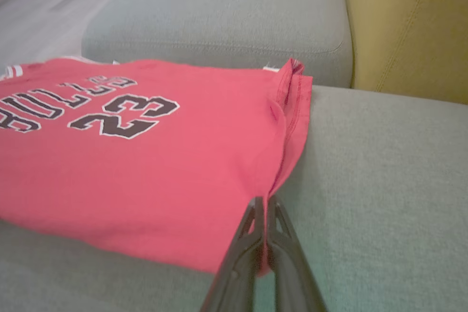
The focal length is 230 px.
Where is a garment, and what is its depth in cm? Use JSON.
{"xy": [121, 155], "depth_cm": 18.8}
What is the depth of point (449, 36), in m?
0.298
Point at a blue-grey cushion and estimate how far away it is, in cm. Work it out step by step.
Pixel: (221, 31)
Endpoints: (94, 18), (350, 41)
Span in the image = √((350 - 94)² + (41 - 18)²) = 257 px
Real span ≈ 51.0 cm
Depth = focal length × real span / span in the image = 230 × 51.0 / 257 = 45.6 cm
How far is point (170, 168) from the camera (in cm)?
18.0
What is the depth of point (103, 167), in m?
0.177
